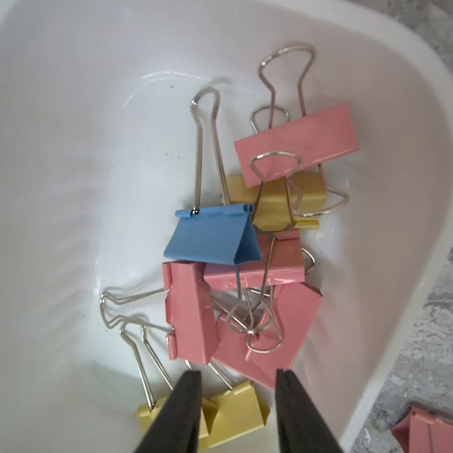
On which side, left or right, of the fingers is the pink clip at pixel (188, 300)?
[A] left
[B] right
A
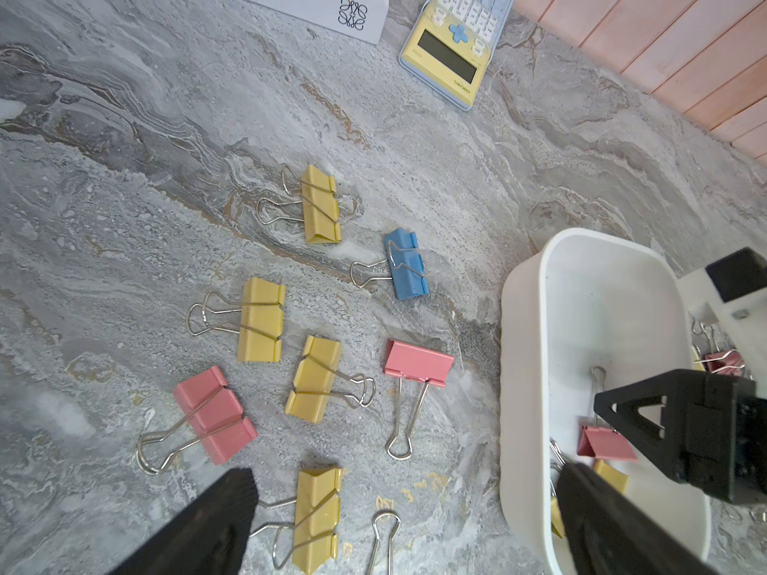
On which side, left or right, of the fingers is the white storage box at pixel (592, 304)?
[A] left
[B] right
B
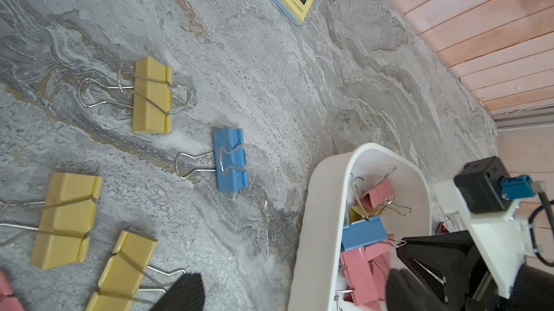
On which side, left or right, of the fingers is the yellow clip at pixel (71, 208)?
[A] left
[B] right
A
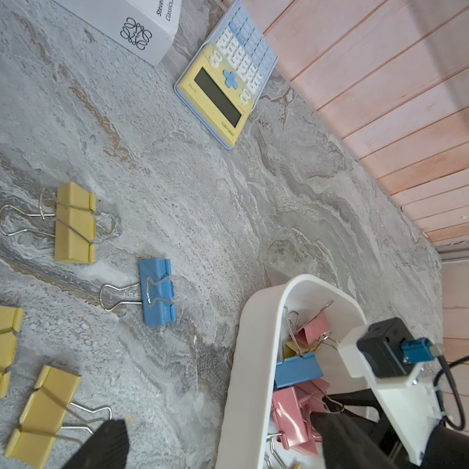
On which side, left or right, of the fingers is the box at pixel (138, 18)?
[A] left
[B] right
A
